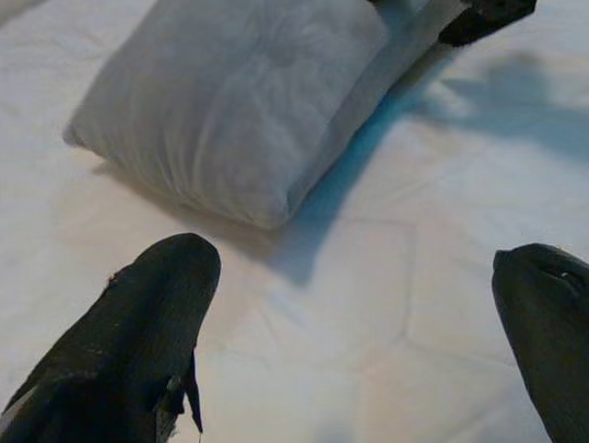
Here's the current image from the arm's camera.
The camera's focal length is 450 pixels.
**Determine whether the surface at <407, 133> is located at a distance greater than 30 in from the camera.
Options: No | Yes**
No

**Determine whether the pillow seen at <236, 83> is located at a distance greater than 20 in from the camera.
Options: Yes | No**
No

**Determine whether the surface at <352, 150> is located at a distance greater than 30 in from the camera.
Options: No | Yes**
No

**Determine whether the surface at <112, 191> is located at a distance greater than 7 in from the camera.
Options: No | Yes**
Yes

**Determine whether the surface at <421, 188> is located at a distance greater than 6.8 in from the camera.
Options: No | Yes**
Yes

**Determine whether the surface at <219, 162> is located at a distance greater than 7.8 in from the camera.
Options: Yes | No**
Yes

